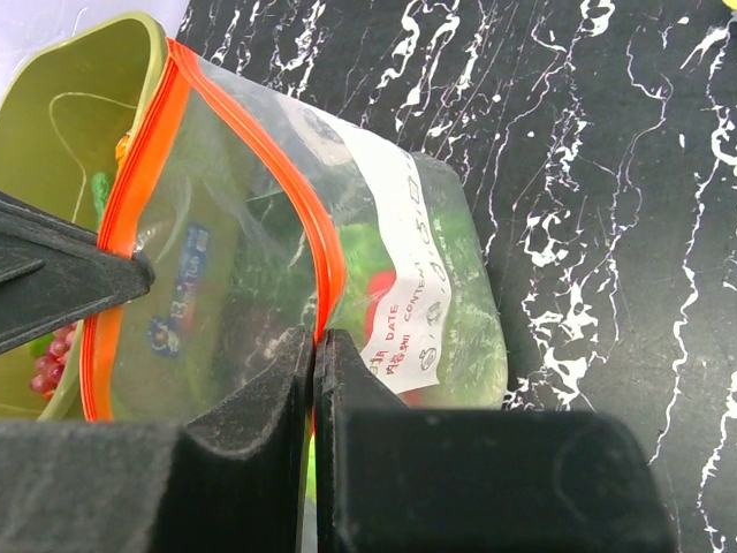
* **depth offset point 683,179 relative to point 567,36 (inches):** -2.7
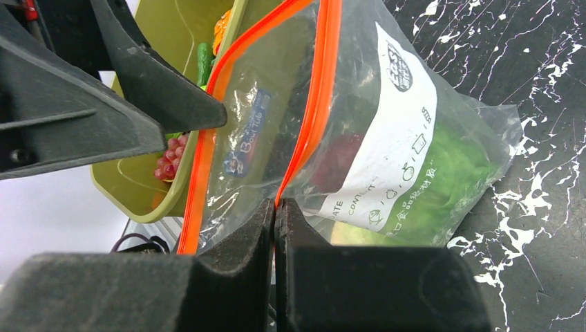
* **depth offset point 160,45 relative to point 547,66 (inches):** 9.4
